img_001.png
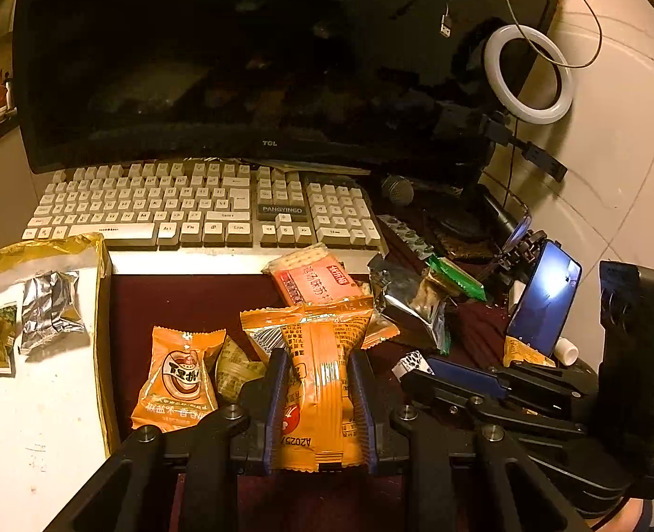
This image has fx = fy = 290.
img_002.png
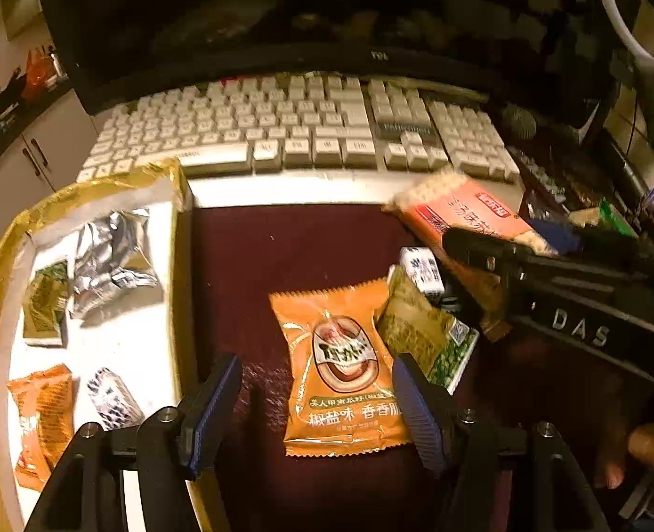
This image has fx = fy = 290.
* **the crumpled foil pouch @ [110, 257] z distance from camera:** 15 centimeters
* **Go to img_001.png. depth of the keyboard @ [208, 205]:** 29 centimeters
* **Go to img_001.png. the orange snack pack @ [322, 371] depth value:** 11 centimeters
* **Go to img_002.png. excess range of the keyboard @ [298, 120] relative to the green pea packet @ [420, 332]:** 9 centimeters
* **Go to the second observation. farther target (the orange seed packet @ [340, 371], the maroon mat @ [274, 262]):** the maroon mat
